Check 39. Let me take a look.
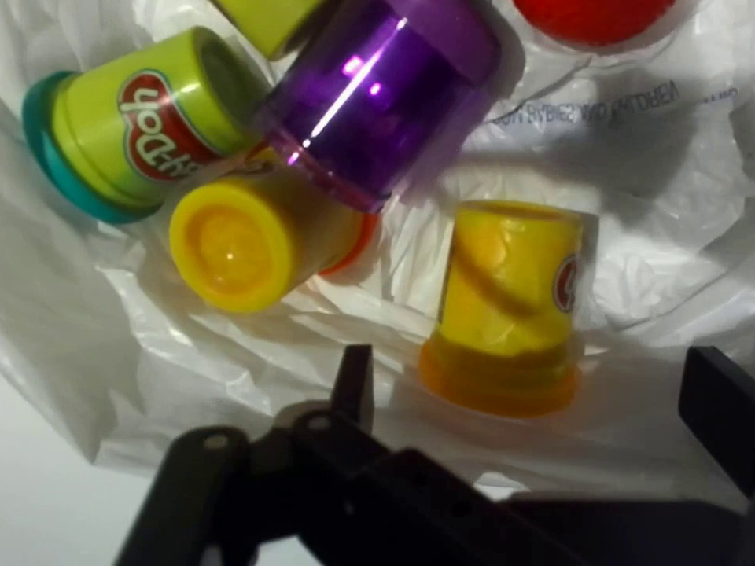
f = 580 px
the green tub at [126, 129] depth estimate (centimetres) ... 16
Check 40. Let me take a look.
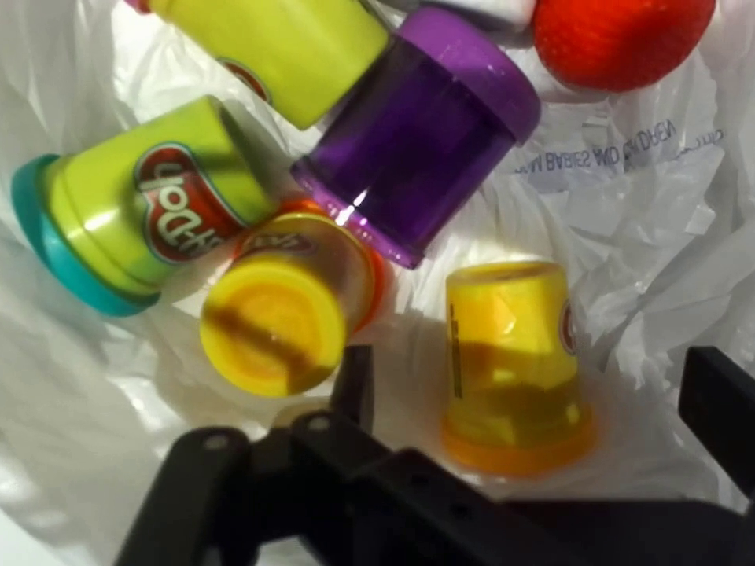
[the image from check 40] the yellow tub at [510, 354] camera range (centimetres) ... 17
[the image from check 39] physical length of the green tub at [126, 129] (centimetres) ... 6
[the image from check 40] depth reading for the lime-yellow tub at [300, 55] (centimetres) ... 14
